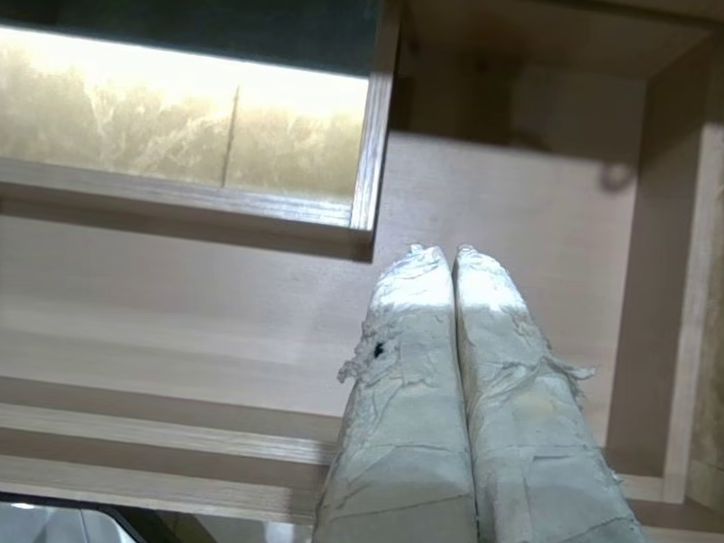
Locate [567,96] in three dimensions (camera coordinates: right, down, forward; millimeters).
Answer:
(197, -166, 625)

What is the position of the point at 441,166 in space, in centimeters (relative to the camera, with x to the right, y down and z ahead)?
(7.6, -9.8, 62.0)

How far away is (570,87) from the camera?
625mm

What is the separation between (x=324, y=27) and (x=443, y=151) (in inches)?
6.74

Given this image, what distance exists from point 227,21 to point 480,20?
9.97 inches

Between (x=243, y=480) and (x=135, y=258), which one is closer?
(x=243, y=480)

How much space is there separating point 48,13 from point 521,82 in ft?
1.497

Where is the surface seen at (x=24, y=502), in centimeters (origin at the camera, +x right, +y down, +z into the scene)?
(-31.0, 21.4, 60.7)

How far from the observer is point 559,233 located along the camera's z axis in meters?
0.615

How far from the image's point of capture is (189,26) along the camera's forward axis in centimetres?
65.5

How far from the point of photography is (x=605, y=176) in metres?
0.619

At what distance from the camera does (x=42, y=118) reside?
0.637 m

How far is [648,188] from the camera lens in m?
0.590

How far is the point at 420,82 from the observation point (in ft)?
2.056

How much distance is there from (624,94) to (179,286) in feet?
1.494

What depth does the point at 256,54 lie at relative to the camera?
0.652m

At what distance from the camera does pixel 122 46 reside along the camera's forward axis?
0.650m

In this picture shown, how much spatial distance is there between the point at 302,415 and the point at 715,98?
1.412 feet

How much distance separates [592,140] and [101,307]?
482 millimetres

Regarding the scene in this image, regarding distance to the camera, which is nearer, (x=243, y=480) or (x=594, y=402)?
(x=243, y=480)

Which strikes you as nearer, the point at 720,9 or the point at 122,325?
the point at 720,9
